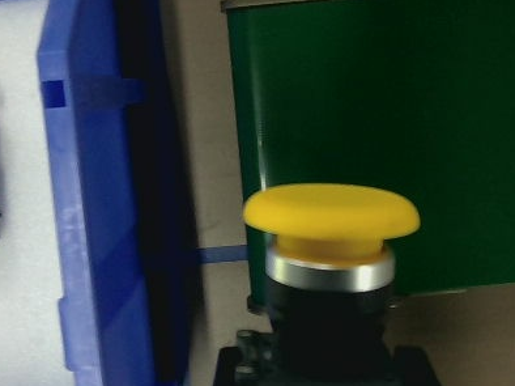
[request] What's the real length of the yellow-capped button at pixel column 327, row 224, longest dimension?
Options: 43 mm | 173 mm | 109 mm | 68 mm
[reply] 43 mm
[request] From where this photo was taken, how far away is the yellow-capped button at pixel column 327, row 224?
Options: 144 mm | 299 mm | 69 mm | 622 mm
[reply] 144 mm
